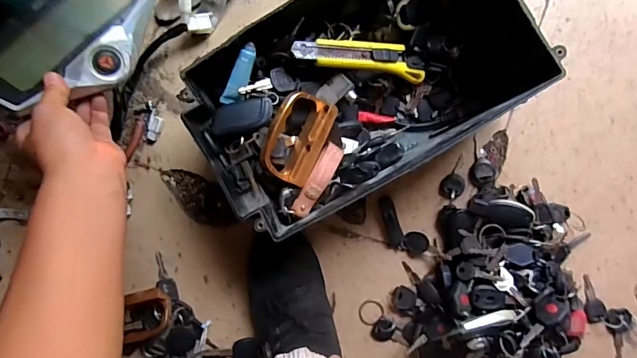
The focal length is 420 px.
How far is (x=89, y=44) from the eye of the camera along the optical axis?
0.41 metres

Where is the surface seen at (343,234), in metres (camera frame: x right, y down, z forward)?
(0.032, 0.071, 0.539)

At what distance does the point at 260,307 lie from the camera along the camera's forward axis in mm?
499

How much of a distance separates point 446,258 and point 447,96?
20.0cm

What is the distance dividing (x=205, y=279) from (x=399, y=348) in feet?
0.87

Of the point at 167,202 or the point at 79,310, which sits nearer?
the point at 79,310

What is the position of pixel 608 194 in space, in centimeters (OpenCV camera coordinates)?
(36.8, 2.0, 52.9)

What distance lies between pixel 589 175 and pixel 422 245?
0.763 ft

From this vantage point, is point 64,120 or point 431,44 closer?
point 64,120

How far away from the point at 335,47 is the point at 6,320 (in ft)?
1.23

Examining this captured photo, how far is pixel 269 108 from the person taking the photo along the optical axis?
43.7 centimetres

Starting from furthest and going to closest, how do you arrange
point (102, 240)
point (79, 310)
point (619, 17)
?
1. point (619, 17)
2. point (102, 240)
3. point (79, 310)

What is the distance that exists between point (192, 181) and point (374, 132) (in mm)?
244

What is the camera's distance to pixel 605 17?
0.53 metres

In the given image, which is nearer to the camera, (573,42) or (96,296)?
(96,296)

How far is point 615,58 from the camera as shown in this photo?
0.52 metres

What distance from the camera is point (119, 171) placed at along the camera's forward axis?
360 mm

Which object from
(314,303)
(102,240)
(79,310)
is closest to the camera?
(79,310)

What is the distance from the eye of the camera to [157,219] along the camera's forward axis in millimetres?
547

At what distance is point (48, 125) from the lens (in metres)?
0.34

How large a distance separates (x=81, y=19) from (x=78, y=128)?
13.5 cm

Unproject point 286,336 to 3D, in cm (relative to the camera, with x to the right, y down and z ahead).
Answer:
(-3.6, 17.8, 46.9)

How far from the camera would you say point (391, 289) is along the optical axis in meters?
0.54
